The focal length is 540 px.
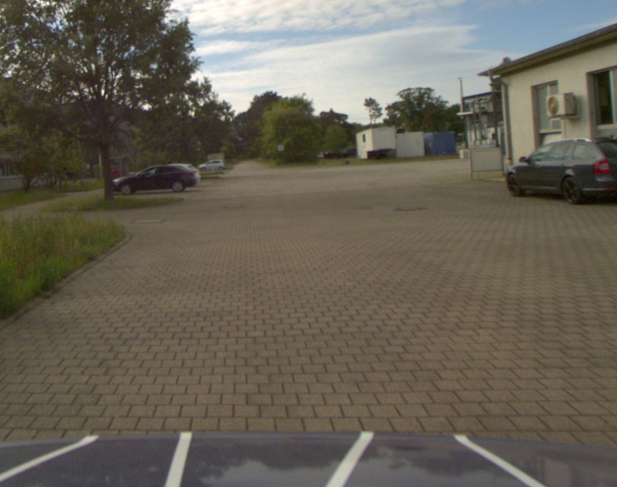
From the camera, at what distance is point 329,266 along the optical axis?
8.10 metres

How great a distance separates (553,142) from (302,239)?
12.5m

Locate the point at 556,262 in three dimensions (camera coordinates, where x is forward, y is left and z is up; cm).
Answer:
(801, -305, -17)

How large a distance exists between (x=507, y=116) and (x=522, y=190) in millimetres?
7376

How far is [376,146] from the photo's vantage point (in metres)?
61.1

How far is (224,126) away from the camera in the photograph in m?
45.6

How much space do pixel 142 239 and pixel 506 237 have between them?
7.05 metres

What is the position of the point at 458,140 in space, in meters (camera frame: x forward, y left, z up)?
(65.13, -16.02, 12.01)

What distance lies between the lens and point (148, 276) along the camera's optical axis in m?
7.64

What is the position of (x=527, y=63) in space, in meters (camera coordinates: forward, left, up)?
(19.49, -7.06, 6.14)

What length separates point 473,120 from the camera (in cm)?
7048

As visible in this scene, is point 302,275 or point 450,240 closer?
point 302,275

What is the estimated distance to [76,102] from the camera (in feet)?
58.2

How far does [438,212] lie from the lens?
14876mm

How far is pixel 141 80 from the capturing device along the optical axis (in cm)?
1757

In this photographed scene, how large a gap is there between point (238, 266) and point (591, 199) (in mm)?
8634

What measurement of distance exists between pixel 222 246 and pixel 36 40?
11.8 meters

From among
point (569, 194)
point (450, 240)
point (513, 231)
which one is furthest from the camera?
point (569, 194)

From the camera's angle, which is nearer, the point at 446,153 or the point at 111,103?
the point at 111,103

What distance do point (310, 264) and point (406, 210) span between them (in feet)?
26.5

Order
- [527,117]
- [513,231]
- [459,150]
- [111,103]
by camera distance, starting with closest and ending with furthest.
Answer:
[513,231], [111,103], [527,117], [459,150]

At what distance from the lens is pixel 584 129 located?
17.7 meters

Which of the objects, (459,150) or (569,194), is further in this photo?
(459,150)
